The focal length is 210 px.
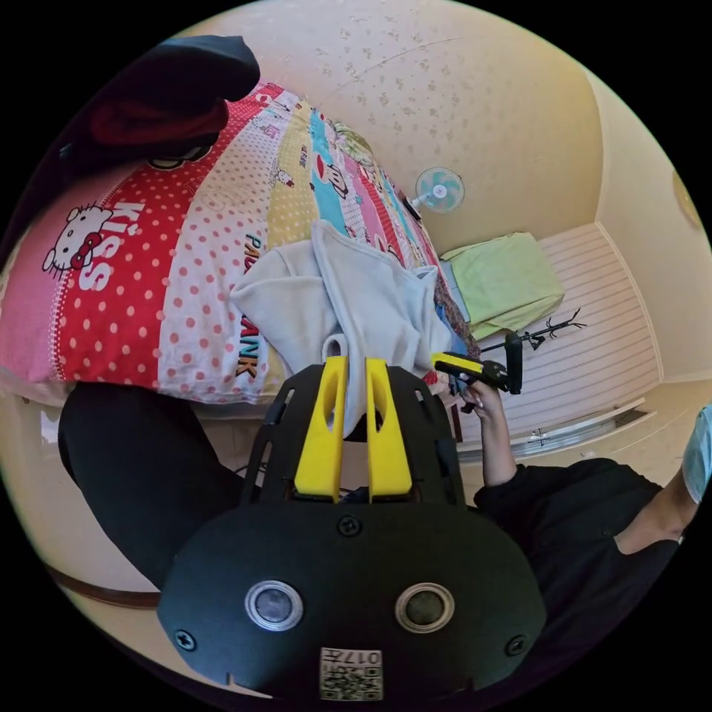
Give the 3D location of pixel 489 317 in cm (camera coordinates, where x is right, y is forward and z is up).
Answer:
(132.6, 186.3, 46.1)

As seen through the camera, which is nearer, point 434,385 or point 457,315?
point 434,385

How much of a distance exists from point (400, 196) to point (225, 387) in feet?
5.597

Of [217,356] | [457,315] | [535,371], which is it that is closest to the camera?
[217,356]

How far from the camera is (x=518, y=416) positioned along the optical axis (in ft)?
6.210

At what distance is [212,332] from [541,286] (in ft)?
8.475

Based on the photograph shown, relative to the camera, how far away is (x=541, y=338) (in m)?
1.716

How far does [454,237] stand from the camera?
73.61 inches

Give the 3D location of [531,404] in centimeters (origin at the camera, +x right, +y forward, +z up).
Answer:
(189.2, 181.8, -45.3)

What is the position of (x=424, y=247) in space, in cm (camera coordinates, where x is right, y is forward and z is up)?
(39.8, 113.1, 70.5)

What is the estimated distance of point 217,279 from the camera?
0.549ft

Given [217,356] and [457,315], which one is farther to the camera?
[457,315]

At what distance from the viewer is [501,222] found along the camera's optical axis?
5.254ft

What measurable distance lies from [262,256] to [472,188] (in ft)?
6.733

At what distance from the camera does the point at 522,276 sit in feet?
5.512

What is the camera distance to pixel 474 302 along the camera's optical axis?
1919mm

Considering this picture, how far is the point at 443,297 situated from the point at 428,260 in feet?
0.907

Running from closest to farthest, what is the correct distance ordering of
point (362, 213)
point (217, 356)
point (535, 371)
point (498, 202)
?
point (217, 356) → point (362, 213) → point (498, 202) → point (535, 371)

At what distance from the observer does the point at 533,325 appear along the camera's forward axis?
1.805 metres

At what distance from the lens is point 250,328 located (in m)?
0.193

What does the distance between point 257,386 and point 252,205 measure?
0.252 metres

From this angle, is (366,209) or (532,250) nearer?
(366,209)

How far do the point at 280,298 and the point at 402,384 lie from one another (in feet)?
0.525
